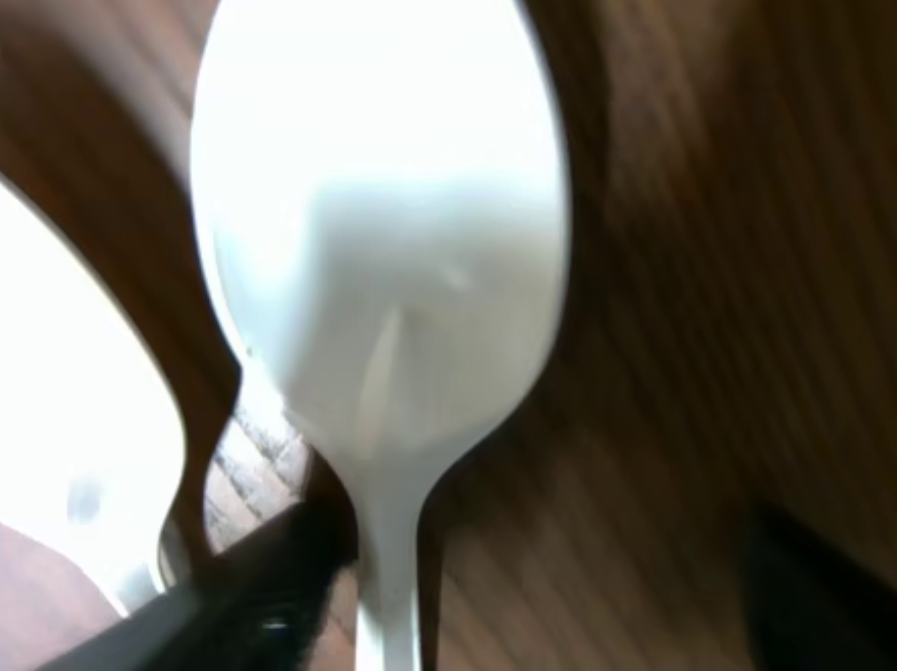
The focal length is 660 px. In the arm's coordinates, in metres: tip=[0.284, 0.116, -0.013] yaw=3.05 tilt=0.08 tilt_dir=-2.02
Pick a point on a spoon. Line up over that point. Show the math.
Spoon: at (381, 165)
Spot straight below the gripper: (521, 535)
Offset right in the image ~ -0.015 m
Offset up in the image ~ 0.055 m
Image right, in the arm's axes = (cos(yaw), sin(yaw)) = (cos(3.05), sin(3.05)) = (-0.996, 0.091)
Image up, in the arm's axes = (-sin(yaw), cos(yaw)) = (-0.091, -0.996)
Move = offset right * image right + offset up * image up = -0.015 * (-0.996, 0.091) + 0.055 * (-0.091, -0.996) = (0.010, -0.056) m
Goal = tip + move = (0.284, 0.116) + (0.010, -0.056) = (0.294, 0.060) m
Distance to move = sqrt(0.010**2 + (-0.056)**2) = 0.057 m
Lined up before moving (within 0.02 m)? 0.057 >= 0.02, so no
